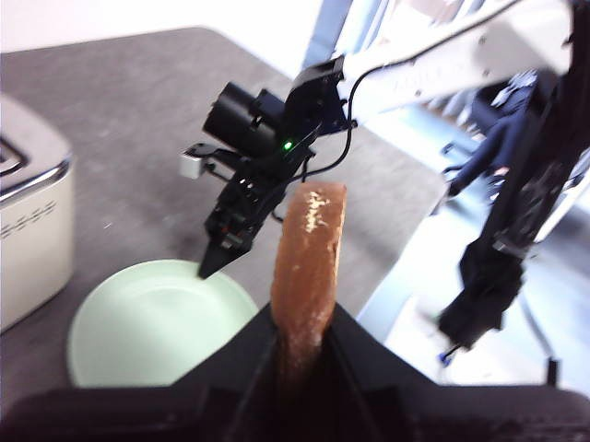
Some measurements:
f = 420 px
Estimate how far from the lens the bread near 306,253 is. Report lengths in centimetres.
approx. 10.1 centimetres

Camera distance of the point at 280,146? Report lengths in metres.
approx. 0.453 metres

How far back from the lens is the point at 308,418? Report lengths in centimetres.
approx. 10.2 centimetres

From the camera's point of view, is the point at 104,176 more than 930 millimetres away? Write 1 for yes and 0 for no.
0

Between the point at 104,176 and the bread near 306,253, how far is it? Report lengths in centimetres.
approx. 60.4 centimetres

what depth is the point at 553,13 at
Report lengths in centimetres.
approx. 36.5 centimetres

